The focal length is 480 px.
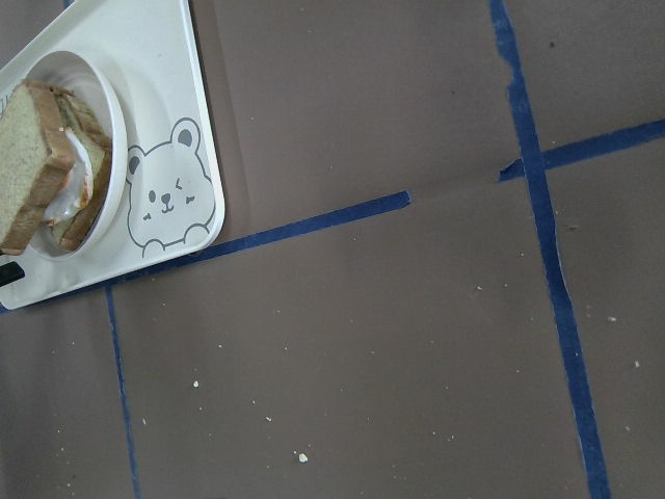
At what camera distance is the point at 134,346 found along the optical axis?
1.462 feet

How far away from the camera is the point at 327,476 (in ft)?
1.09

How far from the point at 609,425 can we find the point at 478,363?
0.226 feet

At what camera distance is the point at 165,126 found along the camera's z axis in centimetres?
41.1

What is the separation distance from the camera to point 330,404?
329 mm

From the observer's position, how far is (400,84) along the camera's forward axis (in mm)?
294

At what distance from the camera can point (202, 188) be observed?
38.9cm

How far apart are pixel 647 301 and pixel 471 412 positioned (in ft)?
0.36

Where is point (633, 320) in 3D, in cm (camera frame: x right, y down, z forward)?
(14.5, 3.5, 23.2)

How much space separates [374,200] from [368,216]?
11mm

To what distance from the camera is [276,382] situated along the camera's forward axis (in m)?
0.35

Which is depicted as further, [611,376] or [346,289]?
[346,289]

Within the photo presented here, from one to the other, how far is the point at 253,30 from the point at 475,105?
183 millimetres

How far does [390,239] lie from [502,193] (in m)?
0.07

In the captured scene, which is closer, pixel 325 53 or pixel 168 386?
pixel 325 53

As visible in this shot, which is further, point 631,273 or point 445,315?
point 445,315

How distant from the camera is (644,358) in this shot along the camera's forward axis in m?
0.23

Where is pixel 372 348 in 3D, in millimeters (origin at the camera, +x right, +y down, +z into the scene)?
(25, 65, 310)

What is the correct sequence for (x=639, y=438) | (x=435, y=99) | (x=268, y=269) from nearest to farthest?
1. (x=639, y=438)
2. (x=435, y=99)
3. (x=268, y=269)

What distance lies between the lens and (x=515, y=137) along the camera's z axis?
25.9cm

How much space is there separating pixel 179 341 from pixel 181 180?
13.7cm

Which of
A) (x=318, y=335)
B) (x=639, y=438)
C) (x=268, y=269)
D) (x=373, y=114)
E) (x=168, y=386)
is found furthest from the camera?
(x=168, y=386)

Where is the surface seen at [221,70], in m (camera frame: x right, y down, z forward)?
(-0.087, -0.139, 0.374)
